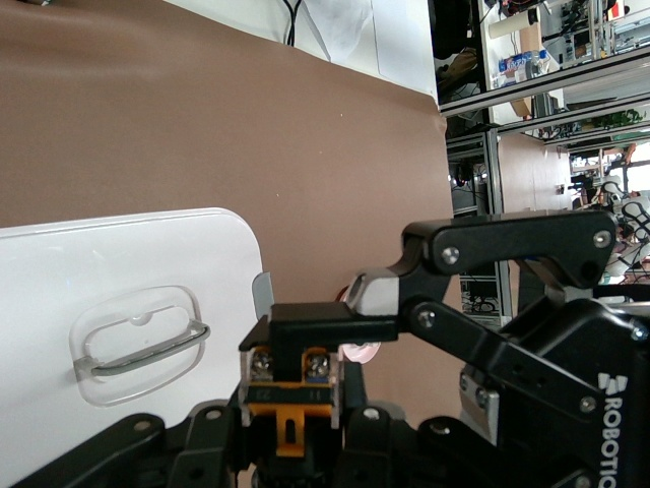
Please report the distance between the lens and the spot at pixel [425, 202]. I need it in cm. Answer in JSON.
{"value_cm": 121.3}

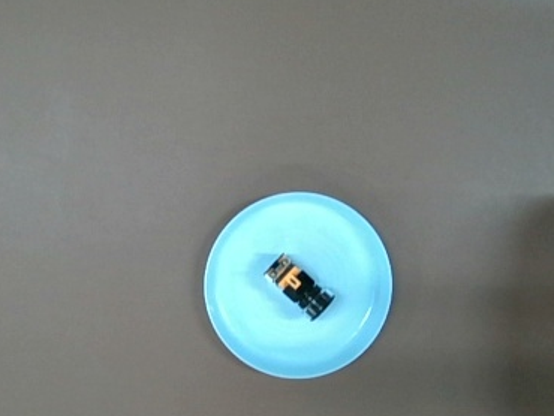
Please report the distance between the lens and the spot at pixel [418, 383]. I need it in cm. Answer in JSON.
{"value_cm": 60.1}

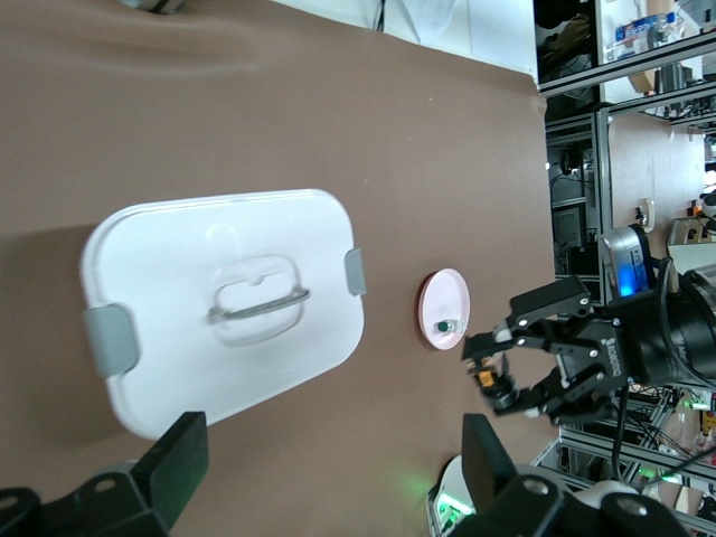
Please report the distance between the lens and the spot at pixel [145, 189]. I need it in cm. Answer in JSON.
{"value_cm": 55.5}

